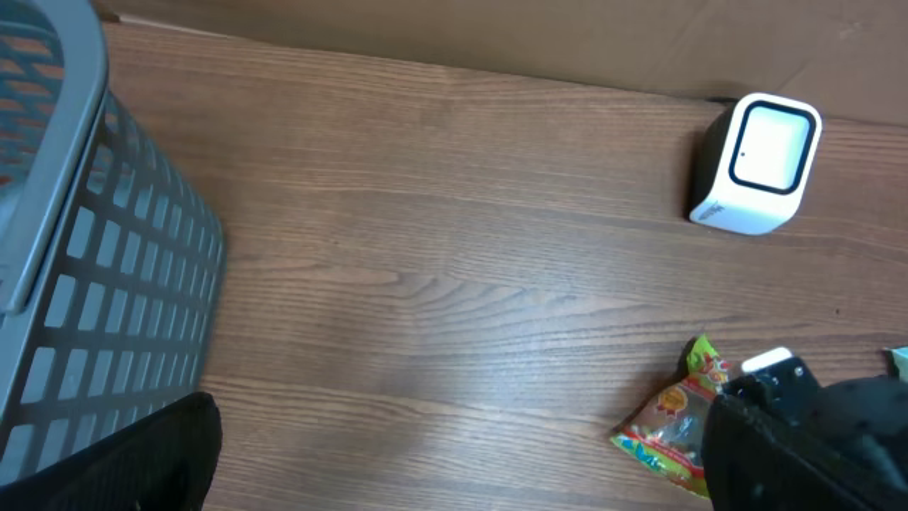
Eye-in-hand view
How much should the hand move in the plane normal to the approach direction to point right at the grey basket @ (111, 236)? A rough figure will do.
The gripper should go 21 cm left and 4 cm down.
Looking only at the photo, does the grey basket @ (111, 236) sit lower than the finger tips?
No.
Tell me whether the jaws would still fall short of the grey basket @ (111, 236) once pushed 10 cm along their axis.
yes
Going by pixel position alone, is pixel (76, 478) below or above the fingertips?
Pixel (76, 478) appears below the fingertips in the picture.
